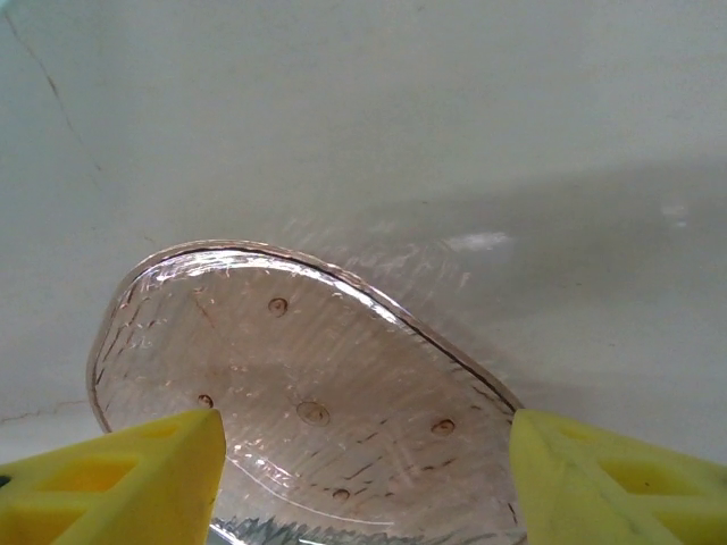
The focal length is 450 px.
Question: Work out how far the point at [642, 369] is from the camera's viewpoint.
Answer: Around 11.1 cm.

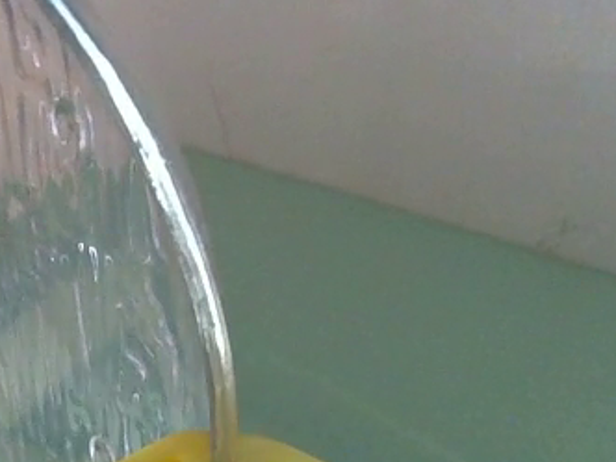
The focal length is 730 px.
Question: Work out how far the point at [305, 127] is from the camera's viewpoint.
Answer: Around 34.9 cm.

